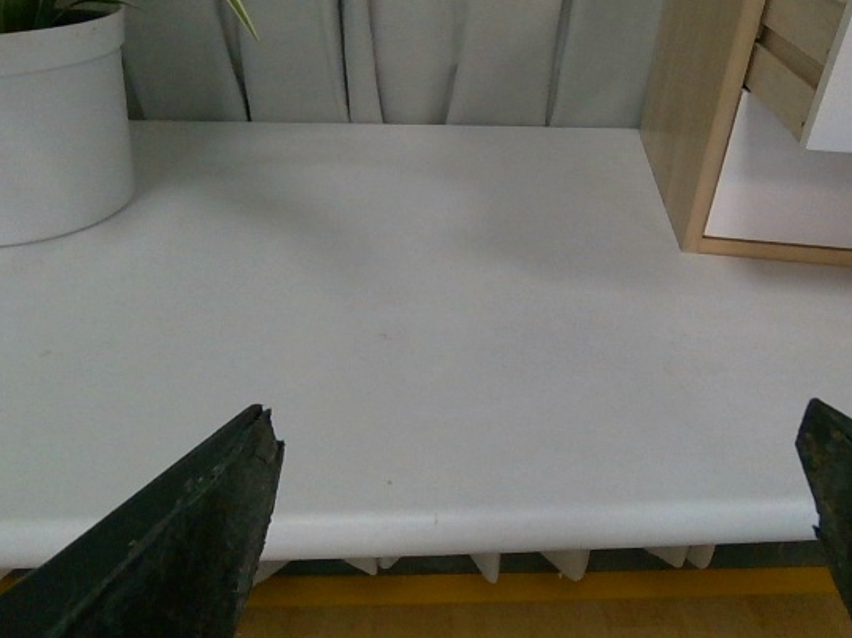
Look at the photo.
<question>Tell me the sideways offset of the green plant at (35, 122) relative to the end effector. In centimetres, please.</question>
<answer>Left: 27.7 centimetres</answer>
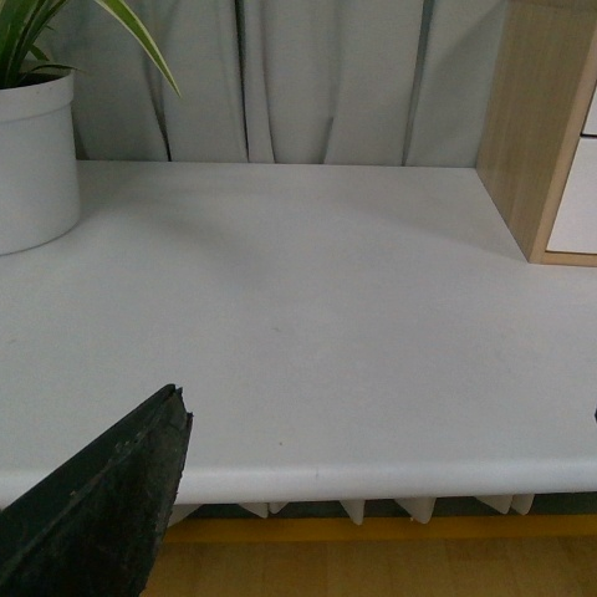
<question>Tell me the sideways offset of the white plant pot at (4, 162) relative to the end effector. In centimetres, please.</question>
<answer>Left: 27.4 centimetres</answer>
